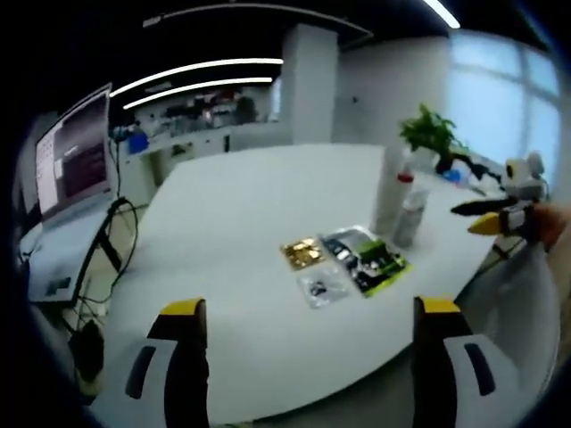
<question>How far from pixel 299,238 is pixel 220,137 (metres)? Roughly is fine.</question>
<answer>2.17 meters</answer>
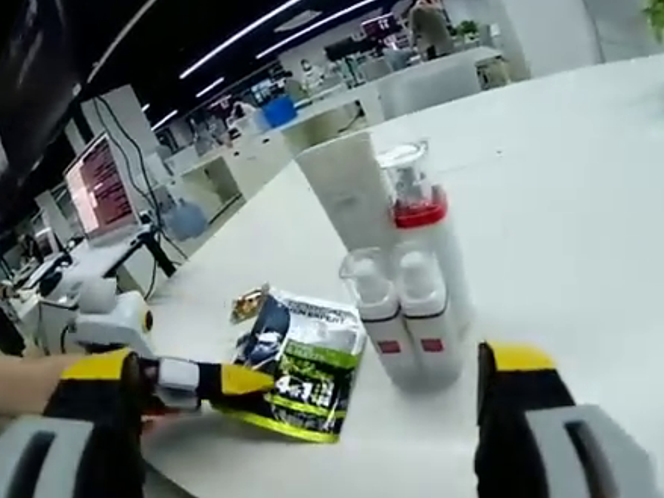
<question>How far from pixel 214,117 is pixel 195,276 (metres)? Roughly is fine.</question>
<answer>5.08 meters</answer>
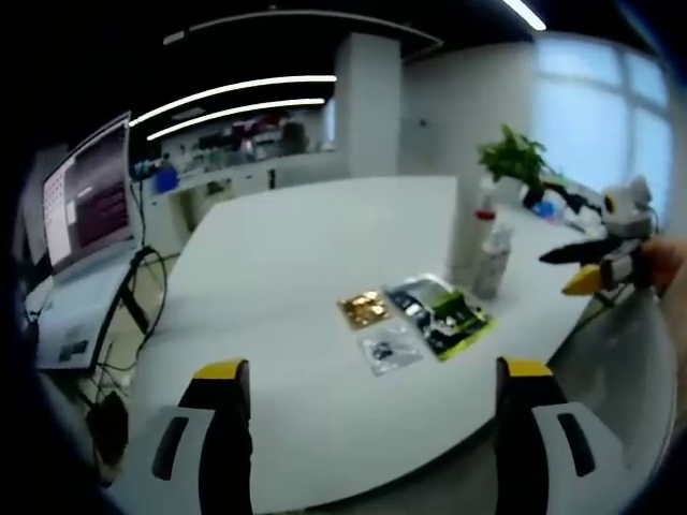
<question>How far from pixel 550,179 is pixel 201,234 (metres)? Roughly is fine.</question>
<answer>1.52 meters</answer>
